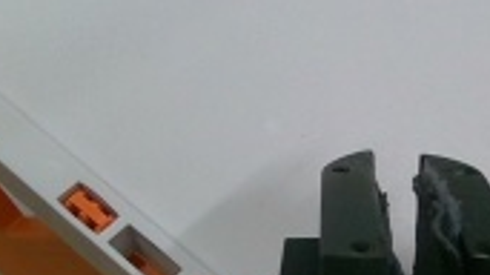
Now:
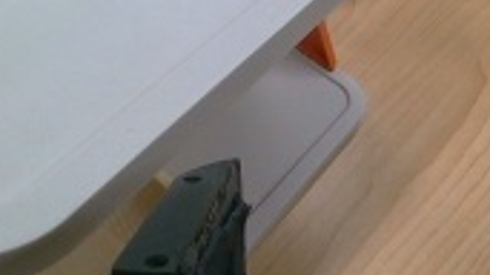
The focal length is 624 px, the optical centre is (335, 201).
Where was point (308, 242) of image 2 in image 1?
out of view
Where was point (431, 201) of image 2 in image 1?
out of view
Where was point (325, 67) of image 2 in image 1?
out of view
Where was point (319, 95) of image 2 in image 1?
out of view
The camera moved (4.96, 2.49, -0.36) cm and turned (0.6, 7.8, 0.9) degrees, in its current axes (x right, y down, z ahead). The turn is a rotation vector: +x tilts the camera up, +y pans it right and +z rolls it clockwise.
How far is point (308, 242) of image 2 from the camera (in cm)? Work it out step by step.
Same point in image 1: out of view, so can't triangulate
Depth by eye ~ 31.3 cm
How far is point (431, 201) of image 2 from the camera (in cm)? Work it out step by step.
Same point in image 1: out of view, so can't triangulate
Depth by eye ~ 34.6 cm
